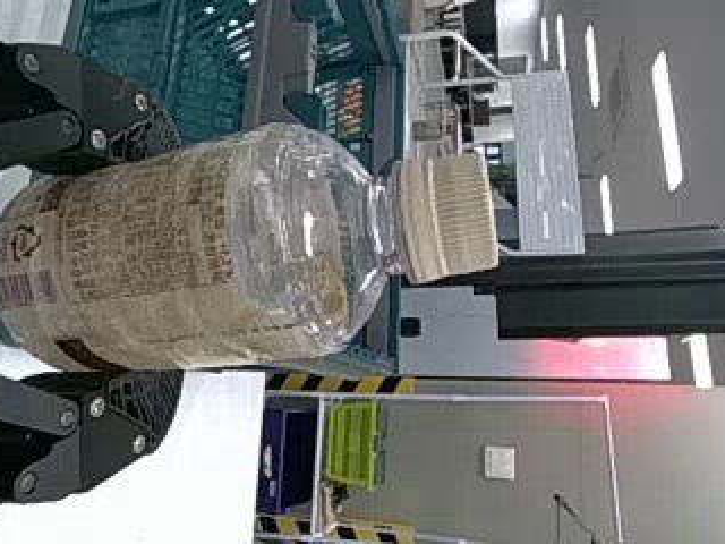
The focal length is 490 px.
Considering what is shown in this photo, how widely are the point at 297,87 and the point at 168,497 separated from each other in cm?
47.9

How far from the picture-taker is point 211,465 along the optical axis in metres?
0.649

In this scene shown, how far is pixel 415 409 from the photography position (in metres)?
2.261

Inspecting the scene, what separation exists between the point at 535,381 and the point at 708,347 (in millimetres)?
2166

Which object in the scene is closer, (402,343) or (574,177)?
(574,177)

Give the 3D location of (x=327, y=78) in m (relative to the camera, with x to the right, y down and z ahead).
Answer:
(-0.051, -0.278, 0.702)

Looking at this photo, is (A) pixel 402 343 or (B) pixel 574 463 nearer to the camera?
(B) pixel 574 463

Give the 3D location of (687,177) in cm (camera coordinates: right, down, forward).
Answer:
(264.3, -76.6, 396.7)

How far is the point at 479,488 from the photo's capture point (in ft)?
6.855

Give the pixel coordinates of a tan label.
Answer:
[161, 259]

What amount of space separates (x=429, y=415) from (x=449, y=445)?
153 millimetres

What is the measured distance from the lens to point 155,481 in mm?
542

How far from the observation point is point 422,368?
2.312m

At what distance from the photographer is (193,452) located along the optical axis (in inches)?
24.01

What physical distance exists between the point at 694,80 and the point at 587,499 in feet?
12.134

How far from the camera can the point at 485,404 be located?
218.5 centimetres

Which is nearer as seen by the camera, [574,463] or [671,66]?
[574,463]

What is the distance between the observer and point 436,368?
2295mm
